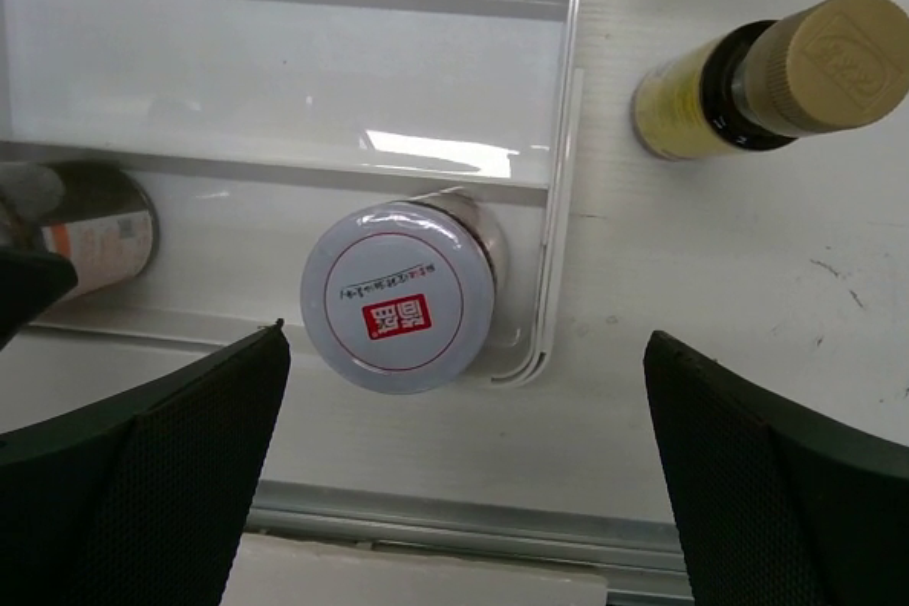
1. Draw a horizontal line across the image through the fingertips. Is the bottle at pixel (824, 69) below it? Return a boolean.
false
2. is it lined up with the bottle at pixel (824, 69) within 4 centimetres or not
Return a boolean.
false
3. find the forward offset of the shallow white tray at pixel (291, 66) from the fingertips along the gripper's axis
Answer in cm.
16.4
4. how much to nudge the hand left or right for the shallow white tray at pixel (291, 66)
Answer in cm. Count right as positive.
-8.5
